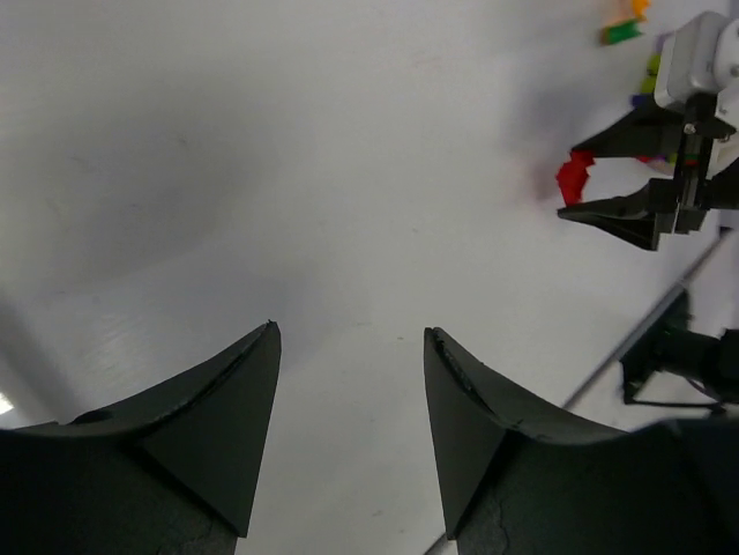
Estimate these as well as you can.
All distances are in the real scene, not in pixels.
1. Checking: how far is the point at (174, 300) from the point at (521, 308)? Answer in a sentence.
The segment joining the point at (174, 300) and the point at (521, 308) has a length of 0.31 meters.
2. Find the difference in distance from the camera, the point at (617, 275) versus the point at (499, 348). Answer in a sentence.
The camera's distance to the point at (617, 275) is greater than its distance to the point at (499, 348) by 0.12 meters.
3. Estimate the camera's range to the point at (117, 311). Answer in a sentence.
The distance between the lens and the point at (117, 311) is 0.22 meters.
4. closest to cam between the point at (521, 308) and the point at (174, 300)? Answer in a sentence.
Comparing the point at (521, 308) with the point at (174, 300), the nearer to the camera is the point at (174, 300).
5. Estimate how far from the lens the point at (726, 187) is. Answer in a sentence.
The distance between the lens and the point at (726, 187) is 0.28 meters.
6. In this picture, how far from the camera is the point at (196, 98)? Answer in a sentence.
Seen from the camera, the point at (196, 98) lies at a depth of 0.22 meters.
